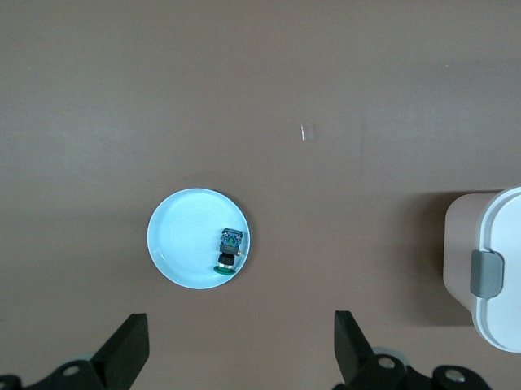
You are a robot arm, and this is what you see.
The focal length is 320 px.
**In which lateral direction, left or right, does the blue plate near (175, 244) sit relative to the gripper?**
Left.

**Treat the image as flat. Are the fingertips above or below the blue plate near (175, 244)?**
Below.

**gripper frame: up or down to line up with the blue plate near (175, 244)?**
Down.

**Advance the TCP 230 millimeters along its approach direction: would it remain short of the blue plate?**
Yes.

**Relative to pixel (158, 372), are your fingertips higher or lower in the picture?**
Higher.

